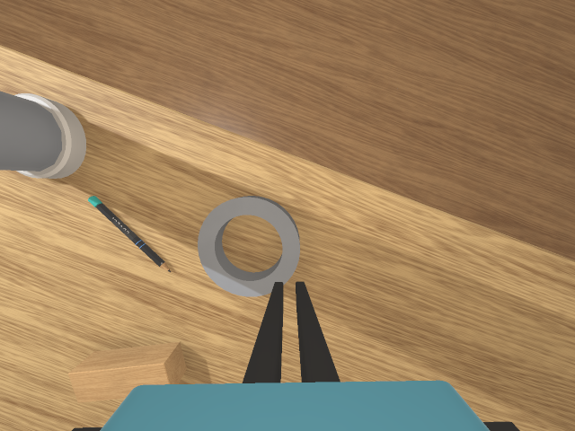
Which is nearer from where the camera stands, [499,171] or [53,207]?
[53,207]

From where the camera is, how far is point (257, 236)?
0.261 m

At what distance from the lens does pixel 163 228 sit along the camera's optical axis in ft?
0.870

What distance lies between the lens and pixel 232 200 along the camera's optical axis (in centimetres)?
23.2

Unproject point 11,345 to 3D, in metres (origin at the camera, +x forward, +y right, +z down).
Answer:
(0.301, -0.385, 0.181)

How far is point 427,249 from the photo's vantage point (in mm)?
254

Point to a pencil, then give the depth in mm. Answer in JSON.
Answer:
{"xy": [128, 232], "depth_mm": 260}

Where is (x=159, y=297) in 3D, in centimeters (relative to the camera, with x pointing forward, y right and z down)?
(27.9, -16.6, 10.6)

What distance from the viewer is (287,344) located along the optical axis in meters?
0.281

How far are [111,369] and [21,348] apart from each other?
6.62 inches

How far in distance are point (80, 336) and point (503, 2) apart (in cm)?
156.1

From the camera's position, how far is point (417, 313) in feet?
0.875

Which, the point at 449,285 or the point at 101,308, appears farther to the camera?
the point at 101,308

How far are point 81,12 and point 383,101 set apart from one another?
1.299 meters

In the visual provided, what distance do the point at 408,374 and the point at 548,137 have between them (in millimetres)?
1211

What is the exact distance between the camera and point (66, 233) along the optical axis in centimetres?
27.2

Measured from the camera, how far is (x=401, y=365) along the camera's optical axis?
27.8 cm

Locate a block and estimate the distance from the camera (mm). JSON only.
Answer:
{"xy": [127, 371], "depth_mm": 256}

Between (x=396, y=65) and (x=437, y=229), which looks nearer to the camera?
(x=437, y=229)
